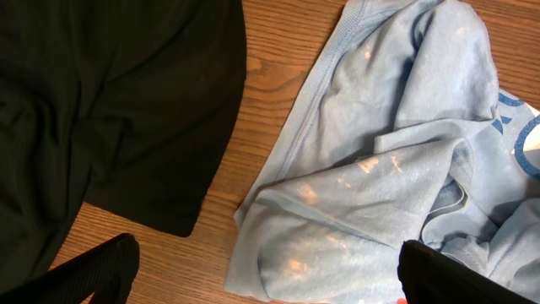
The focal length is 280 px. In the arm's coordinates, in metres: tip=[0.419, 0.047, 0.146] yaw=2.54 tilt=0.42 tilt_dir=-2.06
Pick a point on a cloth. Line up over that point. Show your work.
Cloth: pixel (402, 164)
Going straight down, the gripper lands at: (277, 187)
Offset right in the picture ~ 0.091 m
Offset up in the picture ~ 0.021 m
Picture right, in the arm's axes = (cos(yaw), sin(yaw)) = (cos(2.54), sin(2.54)) = (-0.824, 0.566)
Picture up, in the arm's axes = (-sin(yaw), cos(yaw)) = (-0.566, -0.824)
Move = offset right * picture right + offset up * picture up = 0.091 * (-0.824, 0.566) + 0.021 * (-0.566, -0.824) = (-0.087, 0.034) m
Target = tip + move = (0.419, 0.047) + (-0.087, 0.034) = (0.332, 0.081) m
Distance to move = sqrt((-0.087)**2 + 0.034**2) = 0.093 m
Lined up to begin with (within 0.02 m)? 0.093 >= 0.02, so no
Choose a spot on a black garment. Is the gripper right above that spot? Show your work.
Black garment: pixel (122, 68)
Going straight down, the gripper lands at: (277, 187)
Offset right in the picture ~ -0.135 m
Offset up in the picture ~ 0.099 m
Picture right, in the arm's axes = (cos(yaw), sin(yaw)) = (cos(2.54), sin(2.54)) = (-0.824, 0.566)
Picture up, in the arm's axes = (-sin(yaw), cos(yaw)) = (-0.566, -0.824)
Move = offset right * picture right + offset up * picture up = -0.135 * (-0.824, 0.566) + 0.099 * (-0.566, -0.824) = (0.055, -0.158) m
Target = tip + move = (0.419, 0.047) + (0.055, -0.158) = (0.474, -0.111) m
Distance to move = sqrt(0.055**2 + (-0.158)**2) = 0.167 m
Lined up (within 0.02 m)? 0.167 >= 0.02, so no
